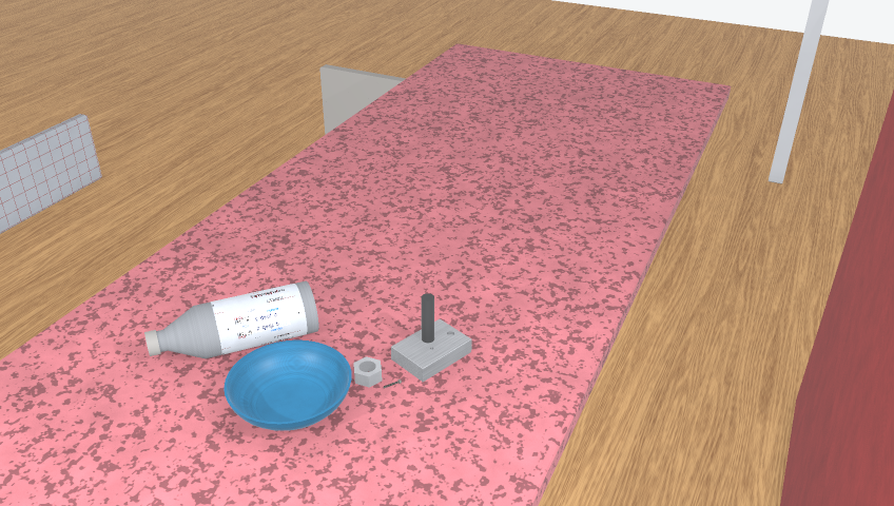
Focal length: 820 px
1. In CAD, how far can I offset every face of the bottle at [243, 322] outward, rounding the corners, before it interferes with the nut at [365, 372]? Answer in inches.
3.1 inches
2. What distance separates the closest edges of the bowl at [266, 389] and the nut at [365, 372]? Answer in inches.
0.6 inches
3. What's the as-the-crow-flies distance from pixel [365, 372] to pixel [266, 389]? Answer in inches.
4.6 inches
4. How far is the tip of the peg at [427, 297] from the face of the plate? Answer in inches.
2.5 inches
